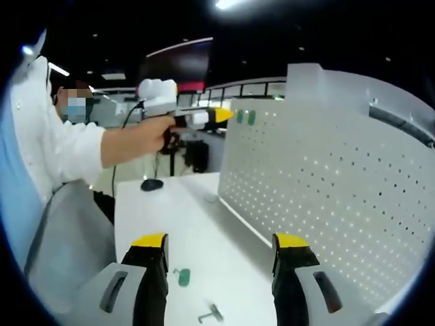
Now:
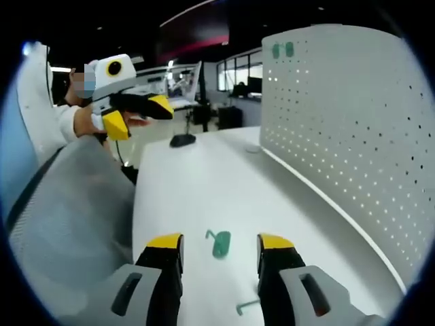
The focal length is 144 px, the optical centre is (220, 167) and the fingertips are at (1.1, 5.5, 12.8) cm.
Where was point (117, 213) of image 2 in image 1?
[103, 249]
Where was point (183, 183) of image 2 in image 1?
[153, 228]
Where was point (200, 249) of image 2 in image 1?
[169, 280]
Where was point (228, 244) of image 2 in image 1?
[189, 277]
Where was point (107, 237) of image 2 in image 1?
[95, 268]
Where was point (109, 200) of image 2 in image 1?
[95, 236]
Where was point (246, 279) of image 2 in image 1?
[202, 300]
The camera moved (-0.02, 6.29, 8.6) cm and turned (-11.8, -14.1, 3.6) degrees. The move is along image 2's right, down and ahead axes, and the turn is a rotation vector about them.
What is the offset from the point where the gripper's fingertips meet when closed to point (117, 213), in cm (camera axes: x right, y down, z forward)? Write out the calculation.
In image 1: (103, 249)
Lens distortion: too large to triangulate
Depth by eye ≈ 21.8 cm
Right of the camera ≈ -19.8 cm
Down from the camera ≈ 8.9 cm
Offset = (right, down, depth) - fingertips = (-19.8, 8.9, 21.8) - (1.1, 5.5, 12.8) = (-20.9, 3.4, 9.0) cm
Would the fingertips close on that exact spot? no
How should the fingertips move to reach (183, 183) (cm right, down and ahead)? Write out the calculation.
In image 1: (153, 228)
Lens distortion: too large to triangulate
Depth by eye ≈ 31.7 cm
Right of the camera ≈ -8.3 cm
Down from the camera ≈ 3.6 cm
Offset = (right, down, depth) - fingertips = (-8.3, 3.6, 31.7) - (1.1, 5.5, 12.8) = (-9.4, -1.9, 18.9) cm
Would the fingertips close on that exact spot? no
